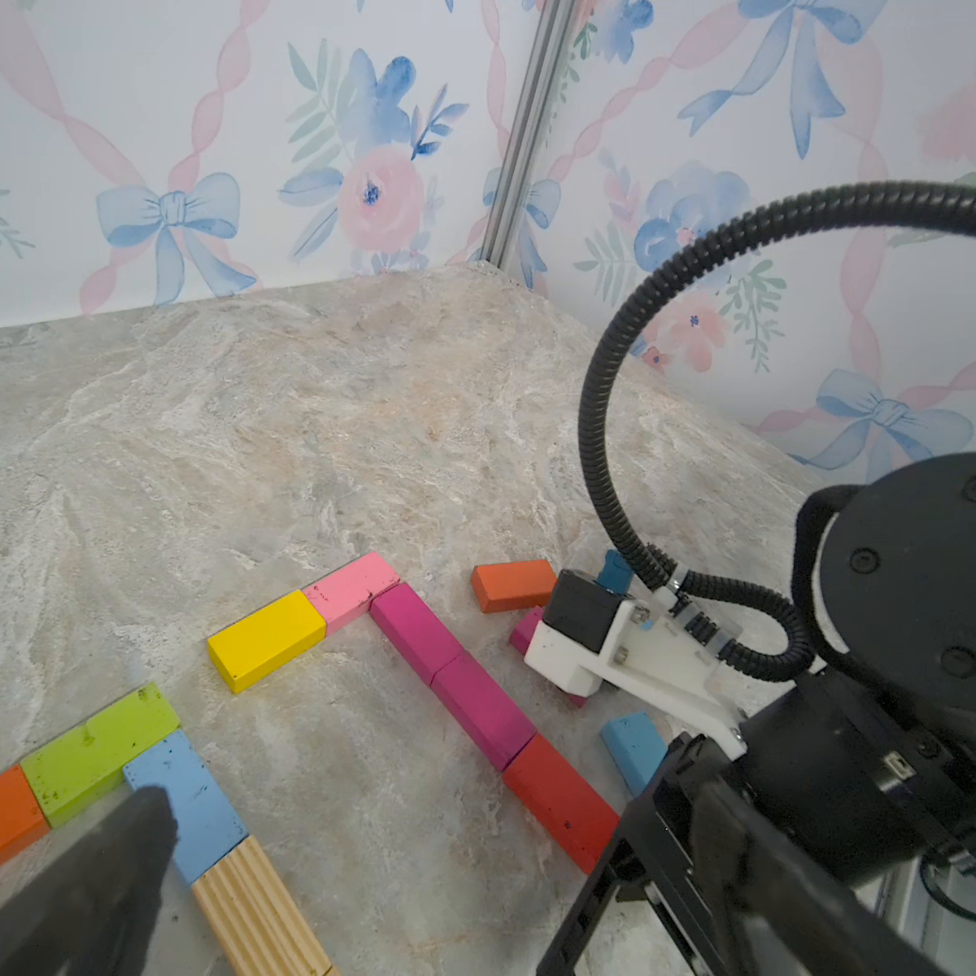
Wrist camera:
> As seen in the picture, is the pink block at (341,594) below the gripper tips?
No.
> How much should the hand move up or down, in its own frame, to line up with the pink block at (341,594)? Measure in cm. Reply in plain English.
The up/down move of the end effector in its own frame that lines it up with the pink block at (341,594) is 11 centimetres down.
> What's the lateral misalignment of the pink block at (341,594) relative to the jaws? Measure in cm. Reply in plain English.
The TCP must translate sideways to align with the pink block at (341,594), by 6 centimetres left.
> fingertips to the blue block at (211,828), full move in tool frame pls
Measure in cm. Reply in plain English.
In the end effector's frame, the offset from the fingertips to the blue block at (211,828) is 10 centimetres left, 14 centimetres down and 9 centimetres forward.
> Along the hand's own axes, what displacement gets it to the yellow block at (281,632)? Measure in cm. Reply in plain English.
Using the gripper's own axes, the move from the fingertips to the yellow block at (281,632) is 9 centimetres left, 12 centimetres down and 18 centimetres forward.
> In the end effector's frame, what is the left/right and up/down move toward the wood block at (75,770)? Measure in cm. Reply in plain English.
The sideways and vertical offset from the gripper's axis to the wood block at (75,770) is 16 centimetres left and 12 centimetres down.
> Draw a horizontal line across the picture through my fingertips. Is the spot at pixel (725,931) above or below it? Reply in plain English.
In the picture, the spot at pixel (725,931) is below the fingertips.
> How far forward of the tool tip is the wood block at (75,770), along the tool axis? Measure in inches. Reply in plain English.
The forward offset of the wood block at (75,770) from the gripper's fingertips along the approach axis is 4 inches.
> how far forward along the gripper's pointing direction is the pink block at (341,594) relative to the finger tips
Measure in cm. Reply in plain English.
The along-axis distance from the fingertips to the pink block at (341,594) works out to 21 centimetres.
